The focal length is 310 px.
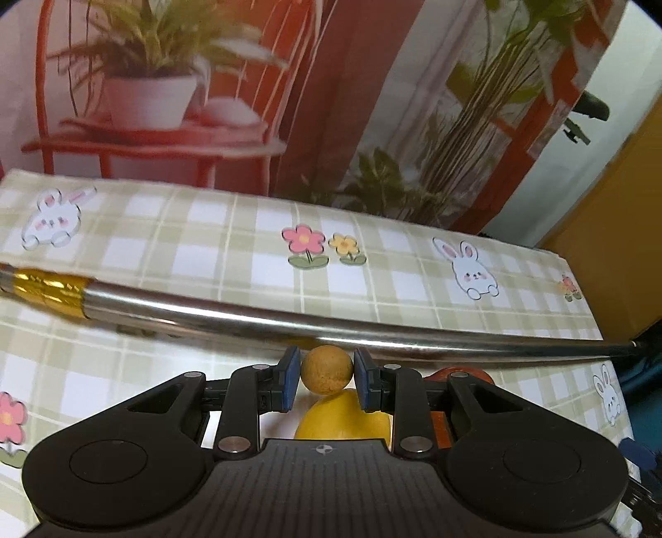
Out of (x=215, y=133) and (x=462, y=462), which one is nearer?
(x=462, y=462)

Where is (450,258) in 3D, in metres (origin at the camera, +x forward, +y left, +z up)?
(0.345, -0.148, 0.026)

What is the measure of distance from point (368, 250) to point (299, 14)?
1.013ft

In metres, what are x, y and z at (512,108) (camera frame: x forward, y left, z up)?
(0.408, -0.328, 0.301)

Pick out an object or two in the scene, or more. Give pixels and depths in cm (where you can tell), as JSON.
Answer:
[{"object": "yellow lemon", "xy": [343, 418], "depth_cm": 14.6}, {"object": "gold band", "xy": [49, 291]}, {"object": "small round tan-brown fruit", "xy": [327, 369], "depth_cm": 14.3}, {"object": "long steel rod", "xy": [331, 327], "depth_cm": 21.0}]

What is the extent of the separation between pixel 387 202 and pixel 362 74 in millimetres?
258

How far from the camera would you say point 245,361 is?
8.08 inches

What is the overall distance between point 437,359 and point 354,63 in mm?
381

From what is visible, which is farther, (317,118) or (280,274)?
(317,118)

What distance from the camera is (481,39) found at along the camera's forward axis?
0.308 m

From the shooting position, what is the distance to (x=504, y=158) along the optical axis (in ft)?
1.635

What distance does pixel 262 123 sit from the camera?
40.7cm

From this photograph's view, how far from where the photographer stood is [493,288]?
13.28 inches

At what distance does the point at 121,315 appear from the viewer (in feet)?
0.576

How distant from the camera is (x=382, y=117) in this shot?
0.426m

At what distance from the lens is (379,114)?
1.383 ft

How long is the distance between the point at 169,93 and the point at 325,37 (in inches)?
8.72

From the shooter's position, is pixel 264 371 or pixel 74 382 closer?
pixel 264 371
